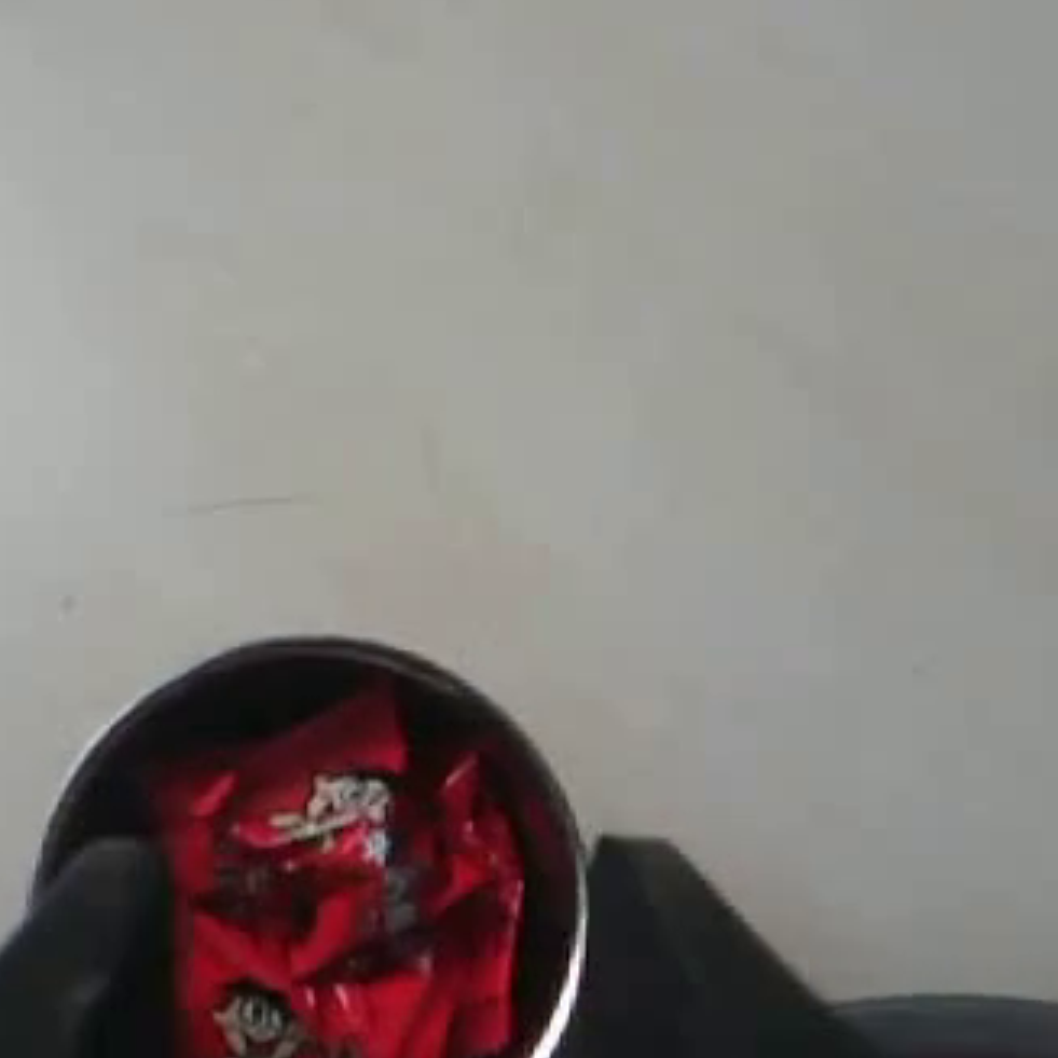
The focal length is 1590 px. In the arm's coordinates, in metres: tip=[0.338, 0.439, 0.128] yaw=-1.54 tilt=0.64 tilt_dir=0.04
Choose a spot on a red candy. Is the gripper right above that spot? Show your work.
Red candy: at (347, 878)
Going straight down, the gripper lands at: (369, 967)
Gap right in the image ≈ -0.003 m
Gap up in the image ≈ 0.010 m
Image right, in the arm's axes = (cos(yaw), sin(yaw)) = (cos(-1.54), sin(-1.54)) = (0.031, -1.000)
Image up, in the arm's axes = (-sin(yaw), cos(yaw)) = (1.000, 0.031)
Move = gap right × image right + gap up × image up = -0.003 × (0.031, -1.000) + 0.010 × (1.000, 0.031) = (0.010, 0.003) m
New position = tip + move = (0.338, 0.439) + (0.010, 0.003) = (0.348, 0.442) m
Length of the move = √(0.010² + 0.003²) = 0.010 m
Lined up (within 0.02 m)? 0.010 < 0.02, so yes
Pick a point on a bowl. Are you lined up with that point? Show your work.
Bowl: at (270, 684)
Going straight down, the gripper lands at: (369, 967)
Gap right in the image ≈ -0.013 m
Gap up in the image ≈ 0.033 m
Image right, in the arm's axes = (cos(yaw), sin(yaw)) = (cos(-1.54), sin(-1.54)) = (0.031, -1.000)
Image up, in the arm's axes = (-sin(yaw), cos(yaw)) = (1.000, 0.031)
Move = gap right × image right + gap up × image up = -0.013 × (0.031, -1.000) + 0.033 × (1.000, 0.031) = (0.033, 0.014) m
New position = tip + move = (0.338, 0.439) + (0.033, 0.014) = (0.371, 0.453) m
Length of the move = √(0.033² + 0.014²) = 0.036 m
Lined up (within 0.02 m)? 0.036 ≥ 0.02, so no
